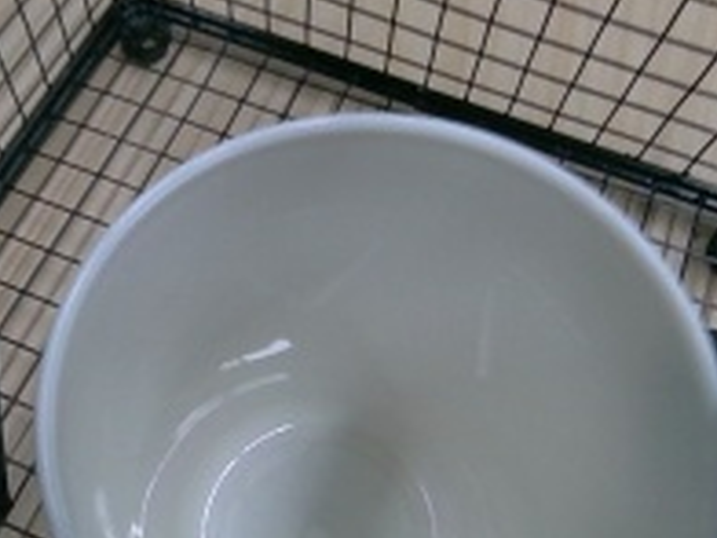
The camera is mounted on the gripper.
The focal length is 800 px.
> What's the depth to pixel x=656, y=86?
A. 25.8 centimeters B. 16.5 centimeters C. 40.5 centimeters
A
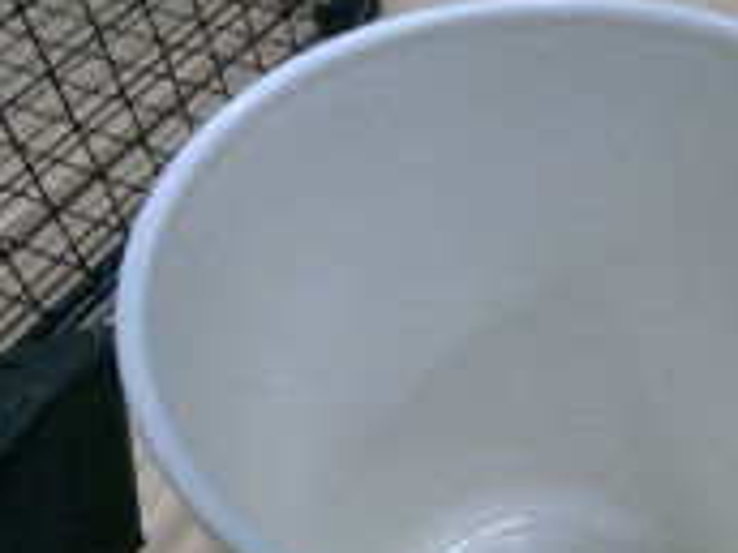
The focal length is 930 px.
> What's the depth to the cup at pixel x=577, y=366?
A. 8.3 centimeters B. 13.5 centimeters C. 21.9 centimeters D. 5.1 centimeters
B
